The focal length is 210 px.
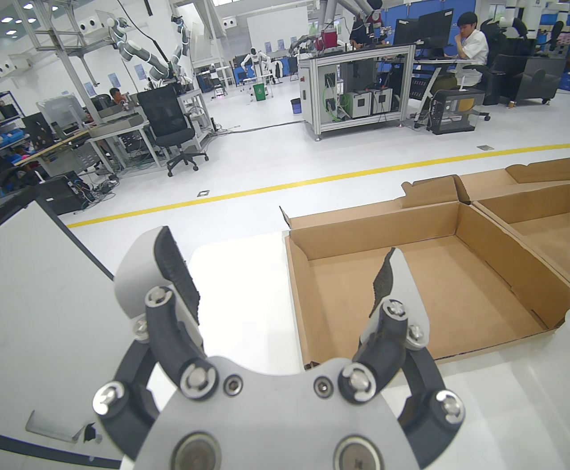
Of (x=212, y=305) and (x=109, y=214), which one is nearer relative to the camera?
(x=212, y=305)

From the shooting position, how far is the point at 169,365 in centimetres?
6.7

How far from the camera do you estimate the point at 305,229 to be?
386mm

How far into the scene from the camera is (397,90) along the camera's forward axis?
8.973 feet

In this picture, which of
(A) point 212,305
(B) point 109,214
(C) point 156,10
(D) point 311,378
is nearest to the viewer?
(D) point 311,378

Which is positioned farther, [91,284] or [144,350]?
[91,284]

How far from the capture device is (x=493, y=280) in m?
0.303

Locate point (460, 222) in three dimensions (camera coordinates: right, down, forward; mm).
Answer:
(329, -28, 369)

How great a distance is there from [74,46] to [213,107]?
292.4cm

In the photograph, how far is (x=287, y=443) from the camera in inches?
1.91

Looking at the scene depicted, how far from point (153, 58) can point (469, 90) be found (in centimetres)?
390.3

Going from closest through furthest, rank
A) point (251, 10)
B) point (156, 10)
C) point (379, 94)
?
point (379, 94) < point (156, 10) < point (251, 10)

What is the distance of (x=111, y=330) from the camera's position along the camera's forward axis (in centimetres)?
48.9

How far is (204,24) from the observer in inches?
193.04

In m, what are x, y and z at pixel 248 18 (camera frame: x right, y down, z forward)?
(-0.755, -5.593, 5.083)

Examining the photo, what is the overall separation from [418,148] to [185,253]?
100.47 inches

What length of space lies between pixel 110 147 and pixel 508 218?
438.2 centimetres

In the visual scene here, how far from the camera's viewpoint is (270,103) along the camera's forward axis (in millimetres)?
4912

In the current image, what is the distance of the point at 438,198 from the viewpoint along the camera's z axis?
411 millimetres

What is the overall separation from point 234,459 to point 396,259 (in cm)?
10.1

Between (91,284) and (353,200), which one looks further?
(353,200)

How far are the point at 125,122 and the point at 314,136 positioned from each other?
8.733ft

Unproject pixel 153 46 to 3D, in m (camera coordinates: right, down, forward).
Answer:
(-1.962, -3.040, 3.133)
